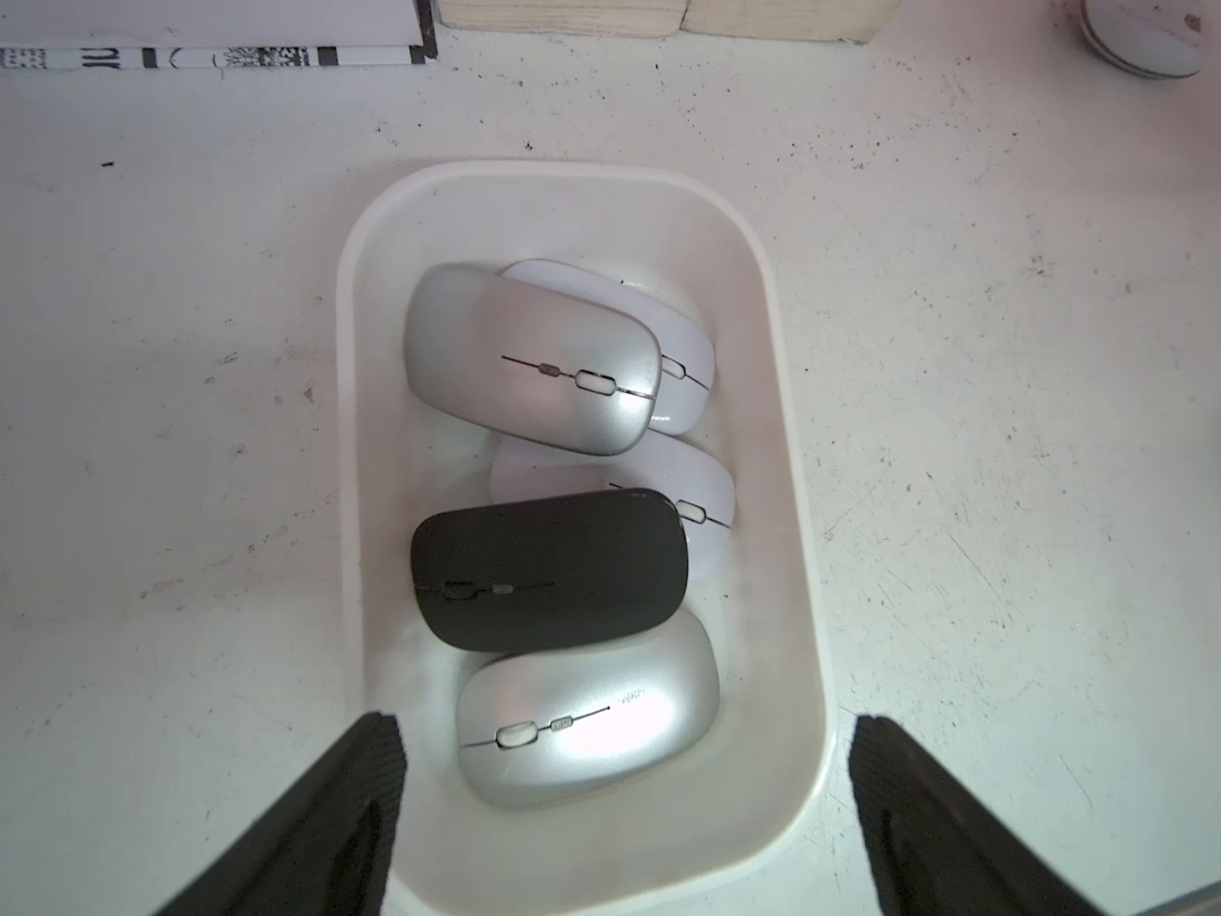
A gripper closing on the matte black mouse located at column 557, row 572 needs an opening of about 2.2 inches.
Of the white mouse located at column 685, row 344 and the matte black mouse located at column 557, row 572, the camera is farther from the white mouse.
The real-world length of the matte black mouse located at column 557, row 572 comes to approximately 4.3 inches.
